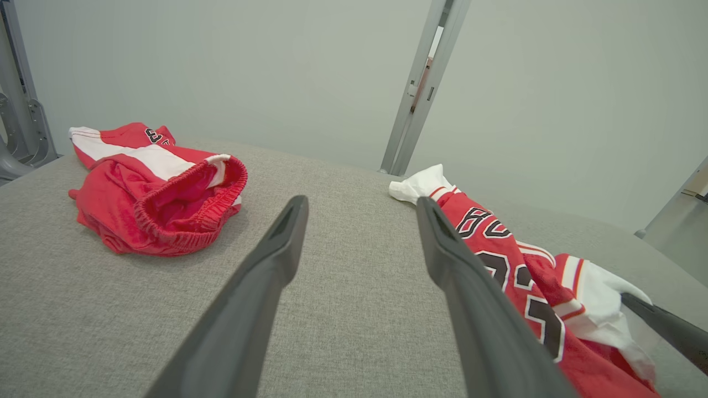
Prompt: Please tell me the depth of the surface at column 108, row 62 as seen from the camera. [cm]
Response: Roughly 66.7cm from the viewpoint.

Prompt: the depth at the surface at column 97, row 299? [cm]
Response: Maybe 19.3cm.

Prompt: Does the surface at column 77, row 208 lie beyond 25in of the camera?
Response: No.

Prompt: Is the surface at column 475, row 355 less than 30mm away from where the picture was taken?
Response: No.

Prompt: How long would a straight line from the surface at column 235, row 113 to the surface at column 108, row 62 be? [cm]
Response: roughly 33.8cm

